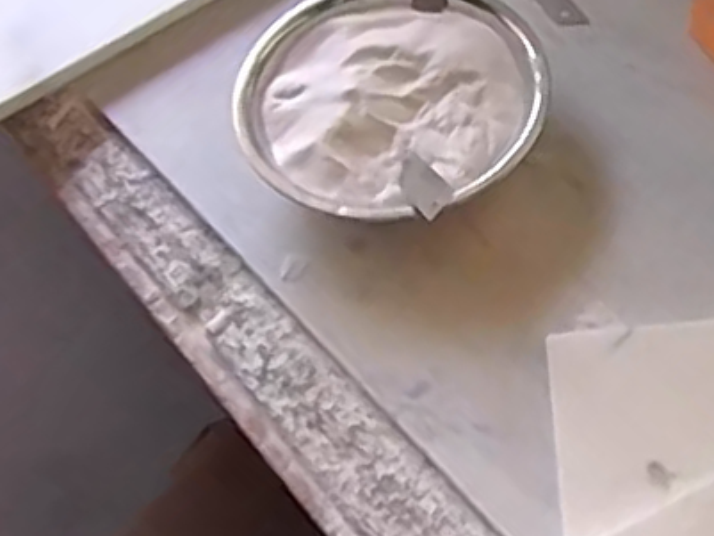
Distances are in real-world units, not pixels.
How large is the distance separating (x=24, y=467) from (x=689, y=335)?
46.61 inches

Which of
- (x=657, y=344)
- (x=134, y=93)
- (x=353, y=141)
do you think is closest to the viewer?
(x=657, y=344)

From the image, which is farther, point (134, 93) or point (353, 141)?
point (134, 93)

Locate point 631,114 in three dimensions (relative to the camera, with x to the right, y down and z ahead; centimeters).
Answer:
(14.2, -7.9, 51.1)

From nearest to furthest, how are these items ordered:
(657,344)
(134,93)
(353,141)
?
1. (657,344)
2. (353,141)
3. (134,93)

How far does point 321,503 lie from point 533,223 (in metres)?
0.16

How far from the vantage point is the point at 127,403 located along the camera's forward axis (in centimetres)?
150.3

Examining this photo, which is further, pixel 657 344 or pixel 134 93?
pixel 134 93

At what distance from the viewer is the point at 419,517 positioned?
0.46 metres

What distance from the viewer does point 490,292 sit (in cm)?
48.2

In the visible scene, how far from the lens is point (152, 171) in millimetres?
567

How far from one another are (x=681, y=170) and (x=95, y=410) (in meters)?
1.15

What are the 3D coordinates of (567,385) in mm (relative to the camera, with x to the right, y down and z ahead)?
(94, 53, 453)

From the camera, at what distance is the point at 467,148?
496 millimetres

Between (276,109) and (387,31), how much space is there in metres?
0.08

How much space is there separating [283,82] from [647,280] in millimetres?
209

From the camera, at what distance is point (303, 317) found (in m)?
0.50

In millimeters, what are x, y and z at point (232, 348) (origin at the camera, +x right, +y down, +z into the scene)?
(-54, 36, 514)

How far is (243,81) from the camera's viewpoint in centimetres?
53.3

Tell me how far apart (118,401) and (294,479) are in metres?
1.06

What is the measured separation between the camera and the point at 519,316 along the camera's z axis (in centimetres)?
47.5

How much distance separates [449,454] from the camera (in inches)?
18.09
